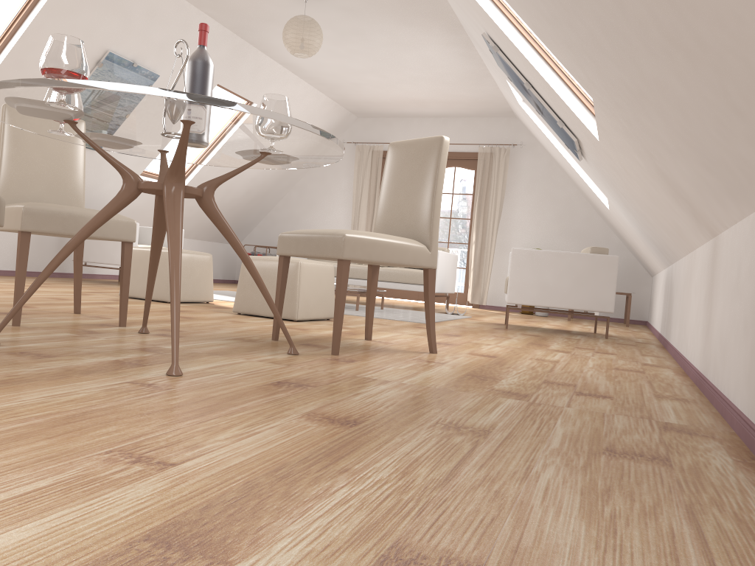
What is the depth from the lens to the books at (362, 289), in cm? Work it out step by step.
Opposite edges: (347, 288), (379, 291)
True size across the view ≈ 29.4 cm
Size in the image = √((379 − 347)² + (291 − 288)²) = 32 px
Focal length ≈ 650 px
Distance = focal length × true size / size in the image = 650 × 29.4 / 32 = 597.2 cm
